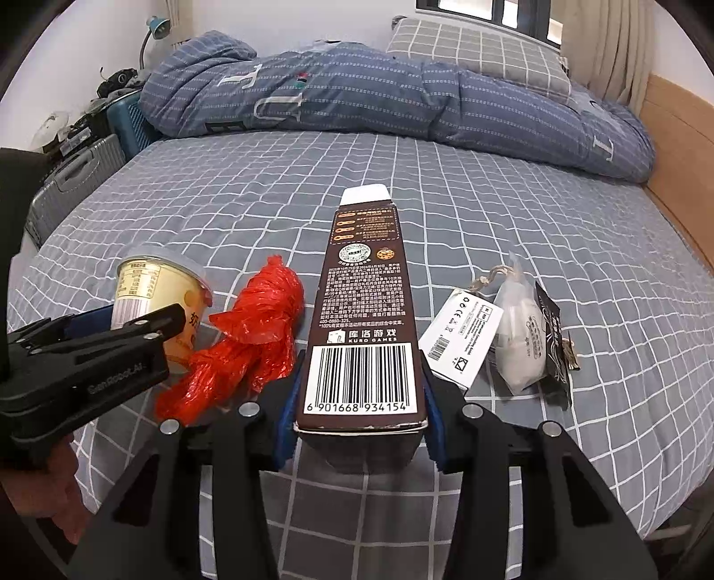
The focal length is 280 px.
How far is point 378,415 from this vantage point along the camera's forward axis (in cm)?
8.0

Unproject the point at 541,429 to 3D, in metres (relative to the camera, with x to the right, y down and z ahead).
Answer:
(0.052, 0.040, 0.060)

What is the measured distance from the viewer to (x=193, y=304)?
0.538ft

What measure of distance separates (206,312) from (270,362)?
0.107 m

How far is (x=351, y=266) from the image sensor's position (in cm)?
13.9

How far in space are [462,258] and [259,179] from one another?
1.221ft

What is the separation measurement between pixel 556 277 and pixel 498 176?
0.323 meters

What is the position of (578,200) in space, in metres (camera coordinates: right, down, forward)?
(0.519, -0.220, 0.487)

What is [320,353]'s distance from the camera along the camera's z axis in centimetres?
10.1

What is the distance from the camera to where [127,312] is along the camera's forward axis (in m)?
0.125

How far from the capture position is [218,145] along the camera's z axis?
1.999 feet

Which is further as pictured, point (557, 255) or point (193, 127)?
point (193, 127)

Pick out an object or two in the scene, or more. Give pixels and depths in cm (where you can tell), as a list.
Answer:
- long dark brown snack box [361, 313]: 11.4 cm
- checked pillow [472, 47]
- rolled blue quilt [357, 102]: 55.4 cm
- white pouch [520, 339]: 17.3 cm
- grey checked bed sheet [536, 223]: 38.2 cm
- crumpled red plastic bag [250, 344]: 16.3 cm

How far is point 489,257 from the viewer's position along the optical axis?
307 mm

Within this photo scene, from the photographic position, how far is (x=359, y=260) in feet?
0.464

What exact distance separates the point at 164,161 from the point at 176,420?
2.708ft

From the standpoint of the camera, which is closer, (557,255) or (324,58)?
(557,255)

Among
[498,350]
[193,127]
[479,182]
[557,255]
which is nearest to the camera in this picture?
[498,350]
